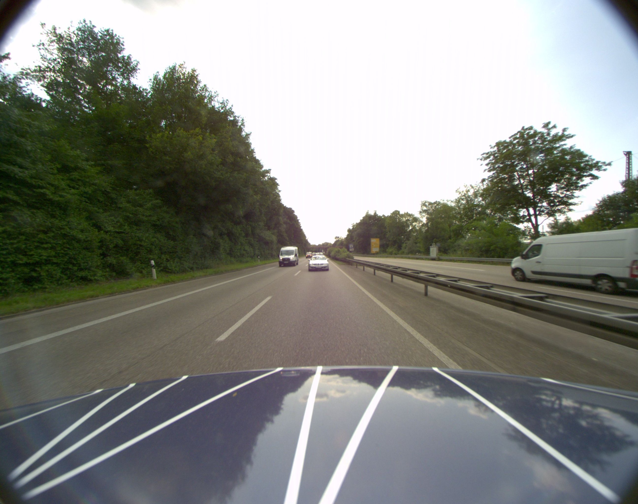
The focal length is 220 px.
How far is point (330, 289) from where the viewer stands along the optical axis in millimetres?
10476

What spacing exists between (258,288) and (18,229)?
904 centimetres

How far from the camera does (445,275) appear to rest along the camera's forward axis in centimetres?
1700

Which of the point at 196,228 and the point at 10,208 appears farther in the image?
the point at 196,228

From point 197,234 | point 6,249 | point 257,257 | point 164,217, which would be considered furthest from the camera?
point 257,257

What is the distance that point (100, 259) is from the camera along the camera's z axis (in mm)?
11756

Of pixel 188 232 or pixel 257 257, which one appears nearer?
pixel 188 232

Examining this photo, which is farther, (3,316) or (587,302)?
(587,302)

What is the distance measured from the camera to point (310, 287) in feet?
36.0

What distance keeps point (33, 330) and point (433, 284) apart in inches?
414

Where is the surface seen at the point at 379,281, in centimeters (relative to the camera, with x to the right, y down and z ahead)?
(362, 164, 1371)

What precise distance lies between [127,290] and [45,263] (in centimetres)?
287

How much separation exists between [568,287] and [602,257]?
1829mm

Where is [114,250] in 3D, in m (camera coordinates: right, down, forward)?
(-11.92, -0.22, 12.97)

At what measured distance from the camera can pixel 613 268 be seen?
26.9ft

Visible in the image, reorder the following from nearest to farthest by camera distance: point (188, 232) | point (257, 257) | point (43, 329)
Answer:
point (43, 329)
point (188, 232)
point (257, 257)

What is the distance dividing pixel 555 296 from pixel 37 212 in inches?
841

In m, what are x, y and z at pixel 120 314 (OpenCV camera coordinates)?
(-6.05, 1.81, 6.77)

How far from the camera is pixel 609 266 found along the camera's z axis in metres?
8.32

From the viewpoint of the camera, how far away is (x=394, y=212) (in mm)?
69791

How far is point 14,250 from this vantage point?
7.96m

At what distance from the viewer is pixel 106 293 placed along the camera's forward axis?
9.26 metres

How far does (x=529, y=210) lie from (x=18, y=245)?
33.9 metres
